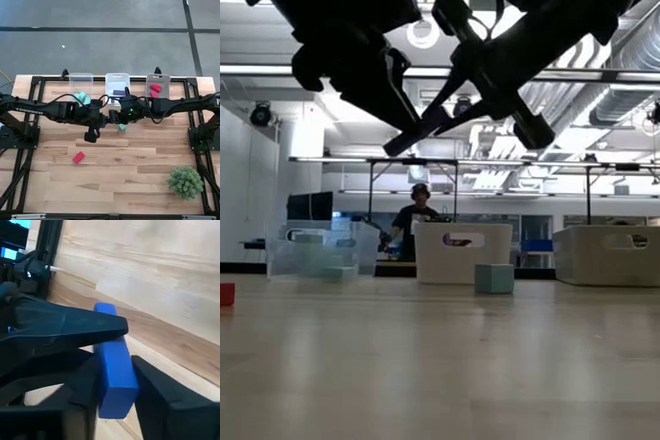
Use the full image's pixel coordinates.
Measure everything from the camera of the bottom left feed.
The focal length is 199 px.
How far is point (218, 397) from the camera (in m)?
0.221
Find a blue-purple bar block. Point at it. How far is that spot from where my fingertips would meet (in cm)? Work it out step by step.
Where the fingertips would meet: at (115, 364), depth: about 10.9 cm
Blue-purple bar block: at (114, 369), depth: about 9.2 cm
Ahead = object depth - fingertip depth = 9.2 - 10.9 = -1.7 cm
Right of the fingertips: about -0.2 cm
Down from the fingertips: about 0.0 cm
Straight-line distance = sqrt(ahead^2 + right^2 + down^2) = sqrt((-1.7)^2 + (-0.2)^2 + 0.0^2) = 1.7 cm
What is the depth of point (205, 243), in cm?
23.4
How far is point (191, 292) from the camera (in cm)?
24.6
